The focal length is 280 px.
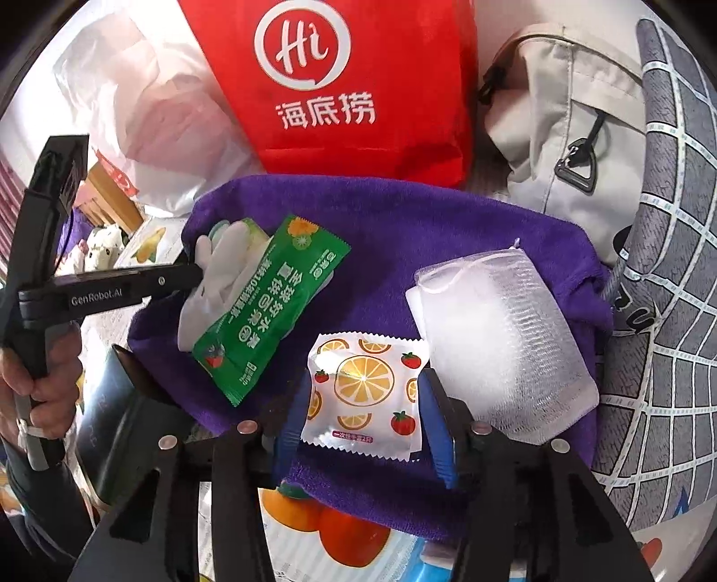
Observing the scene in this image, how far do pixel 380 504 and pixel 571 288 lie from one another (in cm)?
15.4

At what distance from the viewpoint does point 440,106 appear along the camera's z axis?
15.3cm

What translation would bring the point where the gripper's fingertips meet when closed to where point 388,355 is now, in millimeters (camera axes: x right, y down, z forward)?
(11, -12, 4)

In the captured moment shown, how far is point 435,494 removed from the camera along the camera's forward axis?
12.0 cm

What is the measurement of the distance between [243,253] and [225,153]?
0.183m

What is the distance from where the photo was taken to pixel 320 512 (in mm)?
131

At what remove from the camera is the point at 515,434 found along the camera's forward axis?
3.75 inches

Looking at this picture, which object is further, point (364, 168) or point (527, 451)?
point (364, 168)

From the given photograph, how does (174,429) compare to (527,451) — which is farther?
(174,429)

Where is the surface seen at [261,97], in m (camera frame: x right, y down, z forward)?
(-0.094, -0.189, 0.187)

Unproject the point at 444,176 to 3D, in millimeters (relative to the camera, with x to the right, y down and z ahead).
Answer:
(67, -108, 207)

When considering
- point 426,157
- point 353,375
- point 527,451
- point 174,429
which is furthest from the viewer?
point 426,157

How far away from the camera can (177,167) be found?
23.2cm

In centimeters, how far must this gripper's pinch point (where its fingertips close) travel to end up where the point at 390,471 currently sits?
5.8

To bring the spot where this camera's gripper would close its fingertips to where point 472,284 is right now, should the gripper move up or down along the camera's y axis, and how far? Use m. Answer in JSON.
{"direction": "up", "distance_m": 0.047}

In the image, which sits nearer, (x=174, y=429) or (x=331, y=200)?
(x=174, y=429)

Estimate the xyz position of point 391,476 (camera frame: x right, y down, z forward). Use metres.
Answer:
(0.015, 0.096, 0.132)

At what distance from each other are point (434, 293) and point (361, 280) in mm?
68

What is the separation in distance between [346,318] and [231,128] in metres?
0.271

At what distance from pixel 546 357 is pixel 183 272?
9.17 inches

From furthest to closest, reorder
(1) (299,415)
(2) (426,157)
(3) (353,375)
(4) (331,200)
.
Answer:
(4) (331,200) > (2) (426,157) > (3) (353,375) > (1) (299,415)

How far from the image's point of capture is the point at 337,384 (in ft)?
0.418

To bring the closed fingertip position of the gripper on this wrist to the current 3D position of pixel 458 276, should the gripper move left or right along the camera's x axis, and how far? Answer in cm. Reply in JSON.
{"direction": "right", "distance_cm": 5.0}

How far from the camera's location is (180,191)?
0.858 feet

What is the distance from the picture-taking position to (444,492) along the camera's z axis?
0.121 metres

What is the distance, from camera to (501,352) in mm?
119

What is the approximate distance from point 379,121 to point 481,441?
21.5 cm
